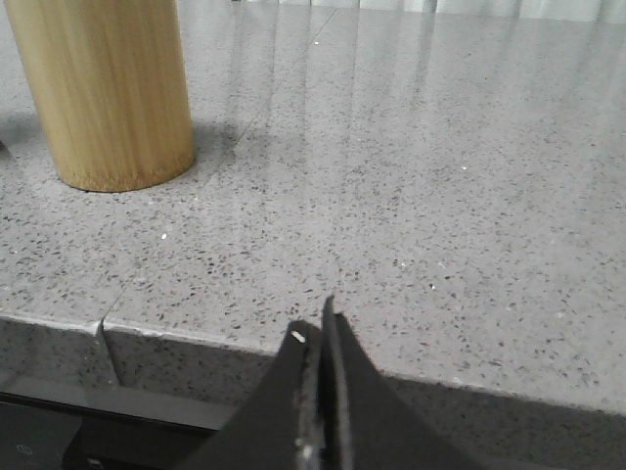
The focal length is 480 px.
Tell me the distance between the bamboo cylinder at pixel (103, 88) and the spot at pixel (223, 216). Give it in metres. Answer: 0.085 metres
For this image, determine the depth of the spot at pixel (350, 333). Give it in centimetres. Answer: 10.4 centimetres
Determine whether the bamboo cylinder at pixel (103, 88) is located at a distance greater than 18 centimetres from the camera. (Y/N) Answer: Y
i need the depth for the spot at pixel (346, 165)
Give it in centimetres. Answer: 30.0 centimetres
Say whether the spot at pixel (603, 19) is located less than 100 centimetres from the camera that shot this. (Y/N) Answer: Y
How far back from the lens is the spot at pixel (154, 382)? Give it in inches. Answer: 7.8 inches
